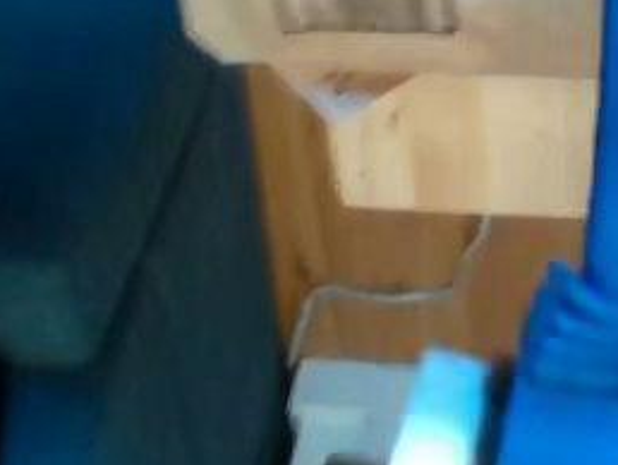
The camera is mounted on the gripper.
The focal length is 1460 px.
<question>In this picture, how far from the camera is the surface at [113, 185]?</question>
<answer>136 centimeters</answer>
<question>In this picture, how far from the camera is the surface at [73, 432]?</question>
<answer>124 centimeters</answer>
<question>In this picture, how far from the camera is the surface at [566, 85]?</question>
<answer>76 centimeters</answer>
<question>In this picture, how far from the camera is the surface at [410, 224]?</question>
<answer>201 centimeters</answer>
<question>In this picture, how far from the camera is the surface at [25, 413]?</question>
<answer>125 centimeters</answer>
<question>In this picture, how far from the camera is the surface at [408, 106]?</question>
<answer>79 centimeters</answer>
